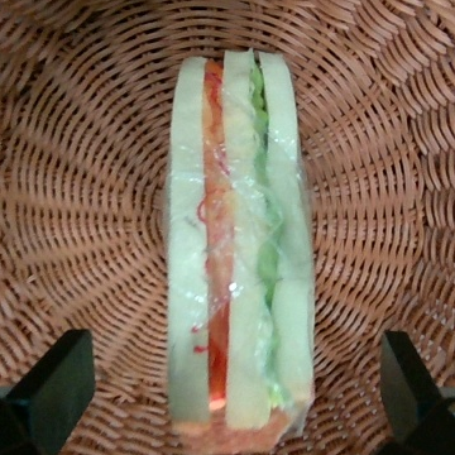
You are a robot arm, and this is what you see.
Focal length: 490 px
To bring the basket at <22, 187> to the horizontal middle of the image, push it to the right.
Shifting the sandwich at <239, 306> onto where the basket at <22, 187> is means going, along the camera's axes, 4.6in to the left, 1.4in up and 3.7in forward.
